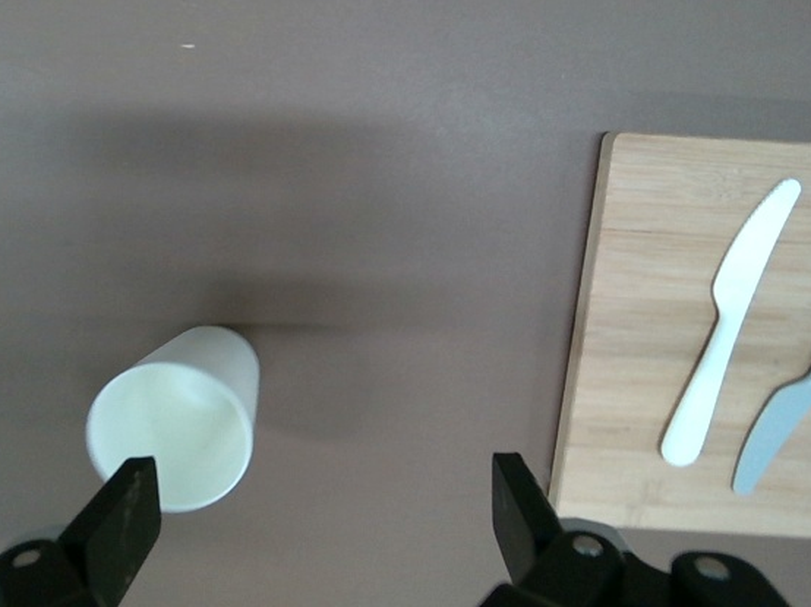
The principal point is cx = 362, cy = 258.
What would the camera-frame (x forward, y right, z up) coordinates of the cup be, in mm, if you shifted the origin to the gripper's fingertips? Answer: (169, -96, -29)
